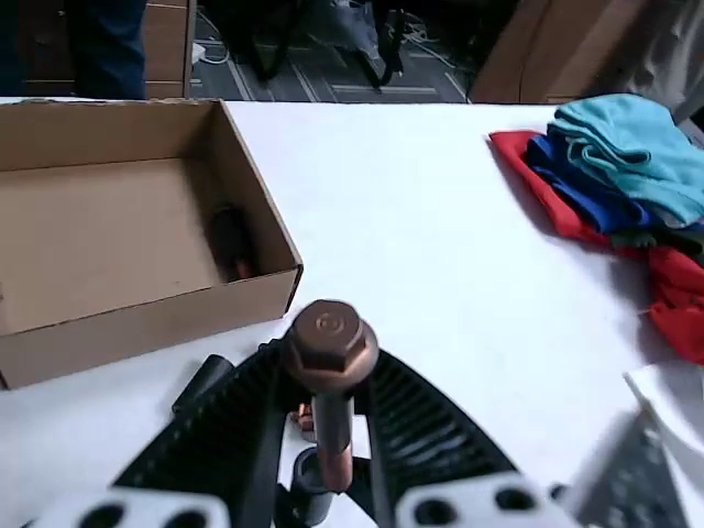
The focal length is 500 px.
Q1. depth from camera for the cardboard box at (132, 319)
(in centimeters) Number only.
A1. 24.1

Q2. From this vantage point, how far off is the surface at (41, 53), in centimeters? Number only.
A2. 103.1

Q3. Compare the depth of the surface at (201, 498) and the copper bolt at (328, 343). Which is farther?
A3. copper bolt at (328, 343)

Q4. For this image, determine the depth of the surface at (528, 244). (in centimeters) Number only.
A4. 42.5

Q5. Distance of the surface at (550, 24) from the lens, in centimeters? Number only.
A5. 173.0

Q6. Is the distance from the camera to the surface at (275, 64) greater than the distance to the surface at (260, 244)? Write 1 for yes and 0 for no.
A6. 1

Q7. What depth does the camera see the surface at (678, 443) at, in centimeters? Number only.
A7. 33.6

